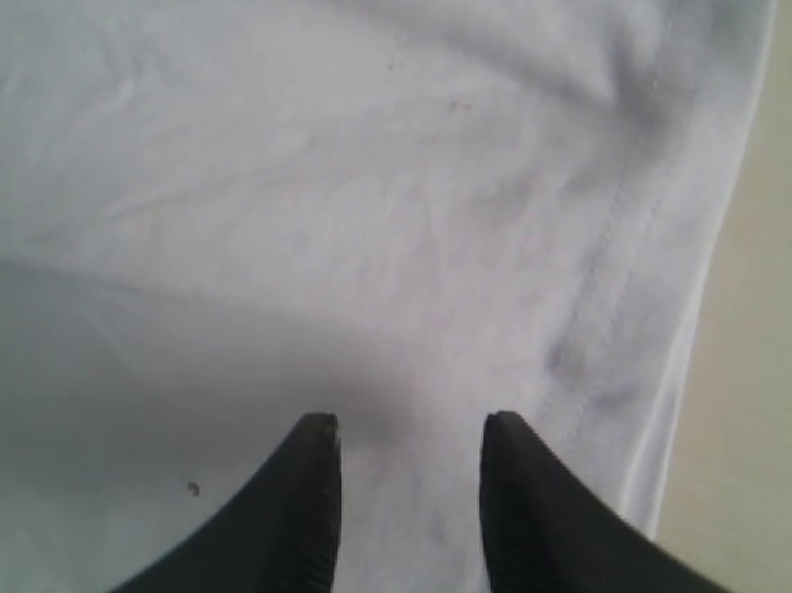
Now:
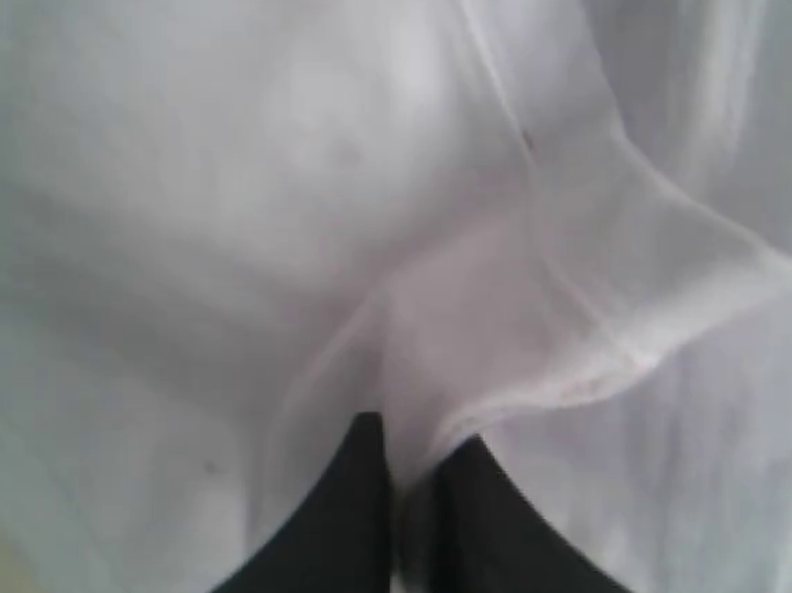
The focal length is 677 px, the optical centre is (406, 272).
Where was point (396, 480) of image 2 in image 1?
on the gripper
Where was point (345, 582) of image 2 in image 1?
on the gripper
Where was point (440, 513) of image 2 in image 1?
on the gripper
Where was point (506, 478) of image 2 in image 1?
on the gripper
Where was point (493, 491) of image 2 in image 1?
on the gripper
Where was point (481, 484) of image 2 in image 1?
on the gripper
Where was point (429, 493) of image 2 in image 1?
on the gripper
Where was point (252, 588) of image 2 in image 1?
on the gripper
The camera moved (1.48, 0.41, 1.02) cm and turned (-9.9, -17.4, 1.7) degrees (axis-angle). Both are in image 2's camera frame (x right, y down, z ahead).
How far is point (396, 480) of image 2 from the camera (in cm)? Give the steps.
Match in image 1: it moves with the camera, so can't triangulate
Depth ≈ 9.7 cm
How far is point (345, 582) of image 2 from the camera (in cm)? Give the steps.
Match in image 1: it moves with the camera, so can't triangulate
Depth ≈ 6.9 cm
